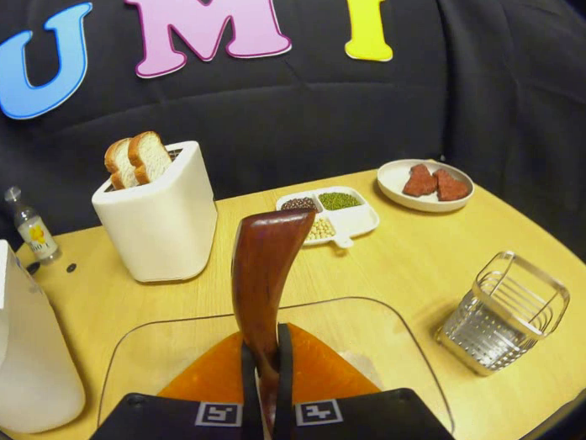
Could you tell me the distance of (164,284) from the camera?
1.148 feet

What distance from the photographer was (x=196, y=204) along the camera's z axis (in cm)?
36.9

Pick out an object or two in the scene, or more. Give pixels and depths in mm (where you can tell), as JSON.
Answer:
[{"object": "spoon", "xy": [263, 273], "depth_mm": 93}, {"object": "toaster", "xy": [158, 218], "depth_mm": 295}, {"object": "clear tray", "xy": [145, 348]}, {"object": "holder", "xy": [504, 310]}]

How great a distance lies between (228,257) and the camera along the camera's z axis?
1.305 feet

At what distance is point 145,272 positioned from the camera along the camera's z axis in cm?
33.5

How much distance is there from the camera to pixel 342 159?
0.73 meters

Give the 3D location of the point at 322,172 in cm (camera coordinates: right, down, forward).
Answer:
(8.3, -14.9, 73.2)

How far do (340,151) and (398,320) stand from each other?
1.858 feet

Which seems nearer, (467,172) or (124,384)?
(124,384)

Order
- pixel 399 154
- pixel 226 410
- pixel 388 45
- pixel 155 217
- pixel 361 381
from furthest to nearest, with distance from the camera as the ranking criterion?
pixel 399 154 → pixel 388 45 → pixel 155 217 → pixel 361 381 → pixel 226 410

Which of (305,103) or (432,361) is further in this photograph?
(305,103)

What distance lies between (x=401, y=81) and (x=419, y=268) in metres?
0.65

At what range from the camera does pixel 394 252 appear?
1.189 ft

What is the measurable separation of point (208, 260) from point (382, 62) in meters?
0.72

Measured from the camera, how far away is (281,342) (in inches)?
4.56

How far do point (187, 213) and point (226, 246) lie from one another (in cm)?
11.4

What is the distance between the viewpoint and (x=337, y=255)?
0.38 metres

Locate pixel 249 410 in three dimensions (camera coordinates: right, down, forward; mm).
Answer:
(-12, 70, 66)
